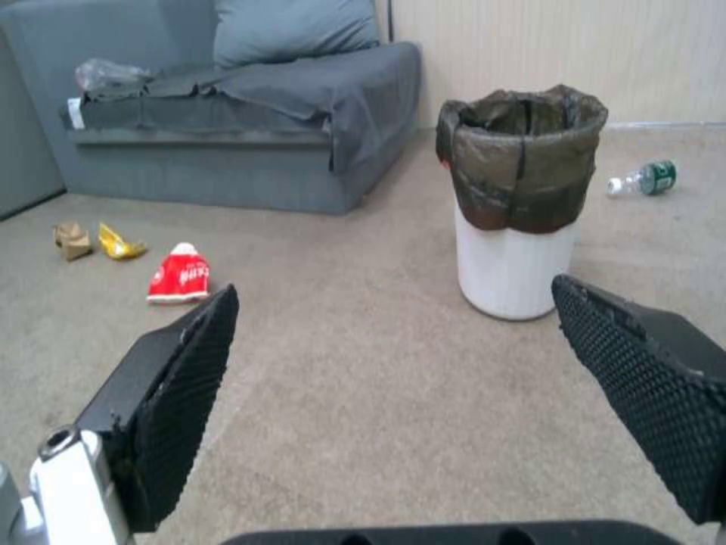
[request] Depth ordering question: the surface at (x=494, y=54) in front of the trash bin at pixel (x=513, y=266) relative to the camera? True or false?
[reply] False.
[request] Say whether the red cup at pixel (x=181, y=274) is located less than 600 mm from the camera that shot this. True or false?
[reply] False.
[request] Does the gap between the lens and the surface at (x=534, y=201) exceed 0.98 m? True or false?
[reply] False.
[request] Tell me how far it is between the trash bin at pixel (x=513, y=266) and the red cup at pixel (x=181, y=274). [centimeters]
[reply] 67.7 cm.
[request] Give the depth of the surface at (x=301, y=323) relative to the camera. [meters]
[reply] 0.729 m.
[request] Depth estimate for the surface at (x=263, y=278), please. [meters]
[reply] 0.863 m.
